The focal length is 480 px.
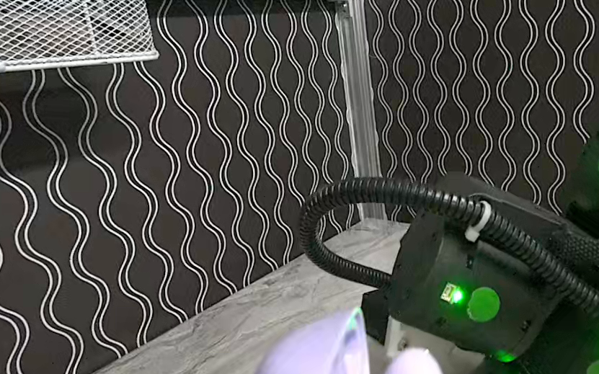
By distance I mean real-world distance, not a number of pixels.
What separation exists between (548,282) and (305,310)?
18.73 inches

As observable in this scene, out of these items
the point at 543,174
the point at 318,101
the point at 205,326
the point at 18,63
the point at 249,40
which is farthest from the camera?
the point at 318,101

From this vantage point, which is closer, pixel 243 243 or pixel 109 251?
pixel 109 251

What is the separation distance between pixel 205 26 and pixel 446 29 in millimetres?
363

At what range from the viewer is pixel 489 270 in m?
0.191

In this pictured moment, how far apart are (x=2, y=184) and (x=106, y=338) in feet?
0.645

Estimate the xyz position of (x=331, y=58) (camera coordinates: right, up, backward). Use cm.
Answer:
(6.5, 21.6, -89.5)

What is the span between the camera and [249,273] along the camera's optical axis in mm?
796

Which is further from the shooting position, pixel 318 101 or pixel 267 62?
pixel 318 101

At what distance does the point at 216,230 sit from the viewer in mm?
752

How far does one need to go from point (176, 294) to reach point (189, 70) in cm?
28.2

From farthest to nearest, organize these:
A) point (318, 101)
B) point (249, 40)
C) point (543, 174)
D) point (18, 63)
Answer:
point (318, 101) → point (249, 40) → point (543, 174) → point (18, 63)

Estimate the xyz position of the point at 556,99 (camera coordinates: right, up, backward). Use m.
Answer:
(0.382, 0.124, -0.656)

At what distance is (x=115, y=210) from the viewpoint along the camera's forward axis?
662mm

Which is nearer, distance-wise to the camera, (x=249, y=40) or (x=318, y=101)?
(x=249, y=40)

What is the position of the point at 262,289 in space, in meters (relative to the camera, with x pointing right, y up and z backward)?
(-0.045, -0.137, -0.725)

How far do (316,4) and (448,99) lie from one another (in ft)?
0.894

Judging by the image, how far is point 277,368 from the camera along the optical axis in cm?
8.0

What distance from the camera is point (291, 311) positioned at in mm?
645

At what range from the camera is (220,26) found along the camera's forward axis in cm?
74.6

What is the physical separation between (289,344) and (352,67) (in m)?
0.864

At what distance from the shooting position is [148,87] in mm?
681

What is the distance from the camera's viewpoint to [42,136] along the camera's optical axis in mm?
609
